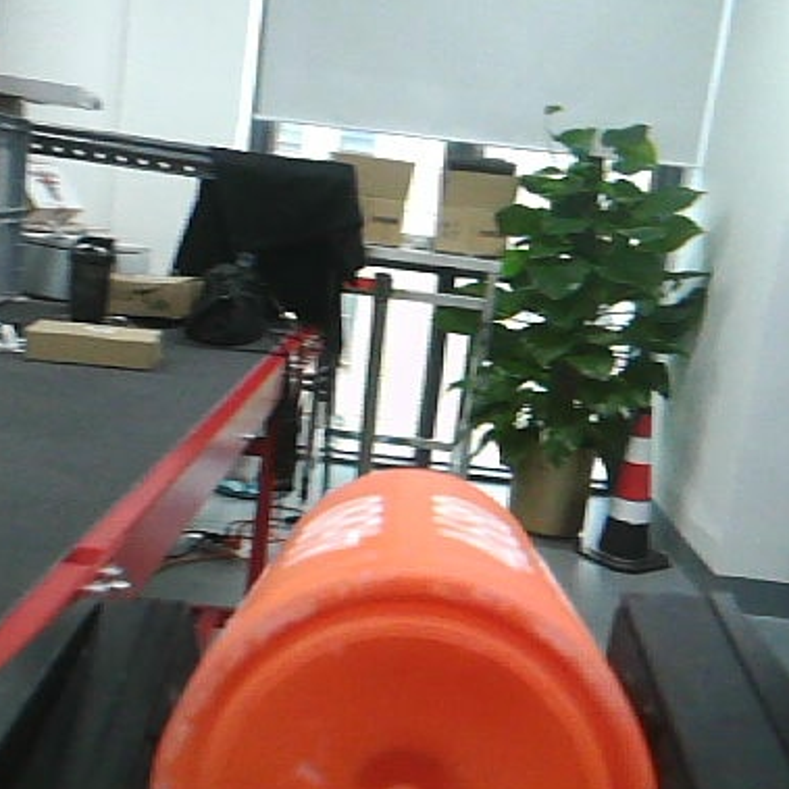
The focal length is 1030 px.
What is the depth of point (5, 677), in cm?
9.9
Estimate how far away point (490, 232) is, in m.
3.319
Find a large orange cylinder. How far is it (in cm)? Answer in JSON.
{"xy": [411, 750], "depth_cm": 8.9}
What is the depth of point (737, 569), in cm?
295.5
